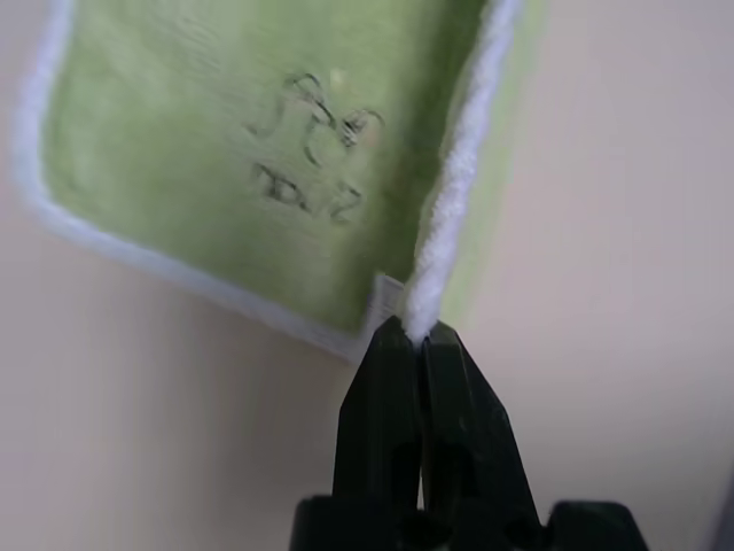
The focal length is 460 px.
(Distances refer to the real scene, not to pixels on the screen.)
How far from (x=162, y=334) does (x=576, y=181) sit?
0.181 meters

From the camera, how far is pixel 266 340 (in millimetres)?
184

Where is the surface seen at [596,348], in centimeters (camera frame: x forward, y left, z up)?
(19.2, -9.7, -2.8)

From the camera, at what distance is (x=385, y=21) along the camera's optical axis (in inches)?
6.76

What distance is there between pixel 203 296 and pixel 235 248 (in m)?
0.024

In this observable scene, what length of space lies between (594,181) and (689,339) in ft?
0.261

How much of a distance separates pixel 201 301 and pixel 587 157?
169 mm

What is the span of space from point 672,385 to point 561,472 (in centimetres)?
6.1

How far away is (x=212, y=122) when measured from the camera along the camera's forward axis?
172 mm

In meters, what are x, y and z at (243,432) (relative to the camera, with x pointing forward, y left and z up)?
(0.186, 0.051, -0.061)

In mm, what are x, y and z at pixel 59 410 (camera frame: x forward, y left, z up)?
(183, 125, -52)

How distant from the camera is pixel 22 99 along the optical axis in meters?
0.176

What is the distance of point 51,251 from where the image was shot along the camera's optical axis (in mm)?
180

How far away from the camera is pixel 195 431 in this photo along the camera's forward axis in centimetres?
18.5

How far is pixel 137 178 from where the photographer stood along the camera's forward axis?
176 millimetres

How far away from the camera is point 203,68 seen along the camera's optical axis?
17.0 cm

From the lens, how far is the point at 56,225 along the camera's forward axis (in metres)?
0.179

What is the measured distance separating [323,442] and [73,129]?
15.9 cm
